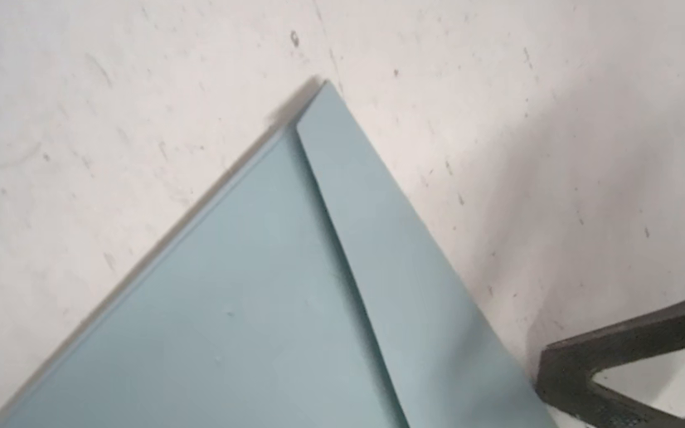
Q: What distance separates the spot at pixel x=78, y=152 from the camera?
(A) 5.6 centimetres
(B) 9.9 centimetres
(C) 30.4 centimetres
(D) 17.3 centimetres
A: (B)
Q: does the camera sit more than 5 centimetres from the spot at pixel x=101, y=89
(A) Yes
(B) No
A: (A)
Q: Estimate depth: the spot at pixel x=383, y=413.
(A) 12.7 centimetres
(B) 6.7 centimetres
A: (A)
